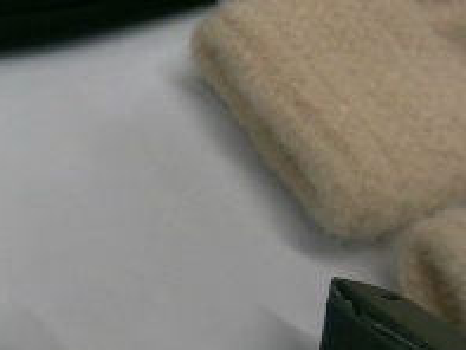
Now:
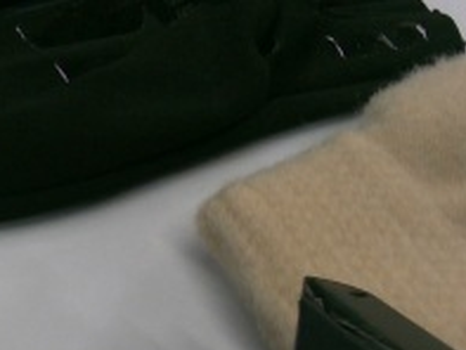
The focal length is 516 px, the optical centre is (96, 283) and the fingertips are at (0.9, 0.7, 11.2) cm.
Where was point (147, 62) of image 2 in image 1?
out of view
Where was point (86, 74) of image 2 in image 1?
out of view
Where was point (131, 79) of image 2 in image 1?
out of view
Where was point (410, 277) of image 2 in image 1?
[402, 79]
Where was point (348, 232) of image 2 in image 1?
[343, 40]
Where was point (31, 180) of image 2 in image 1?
[26, 4]
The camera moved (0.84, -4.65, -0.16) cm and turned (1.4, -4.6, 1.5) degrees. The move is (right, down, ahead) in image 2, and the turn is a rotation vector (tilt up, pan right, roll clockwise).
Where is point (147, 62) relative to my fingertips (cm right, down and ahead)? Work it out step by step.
Same point in image 1: out of view, so can't triangulate
Estimated depth ≈ 16.1 cm
Right of the camera = (x − centre x) × depth / focal length = (147 − 96) × 16.1 / 516 = 1.6 cm
Down from the camera = (y − centre y) × depth / focal length = (62 − 283) × 16.1 / 516 = -6.9 cm
Offset = (right, down, depth) − fingertips = (1.6, -6.9, 16.1) − (0.9, 0.7, 11.2) = (0.7, -7.6, 4.9) cm
Between the fingers? no
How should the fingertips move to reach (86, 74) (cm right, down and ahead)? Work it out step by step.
Same point in image 1: out of view, so can't triangulate
Estimated depth ≈ 16.5 cm
Right of the camera = (x − centre x) × depth / focal length = (86 − 96) × 16.5 / 516 = -0.3 cm
Down from the camera = (y − centre y) × depth / focal length = (74 − 283) × 16.5 / 516 = -6.7 cm
Offset = (right, down, depth) − fingertips = (-0.3, -6.7, 16.5) − (0.9, 0.7, 11.2) = (-1.2, -7.4, 5.3) cm
Between the fingers? no
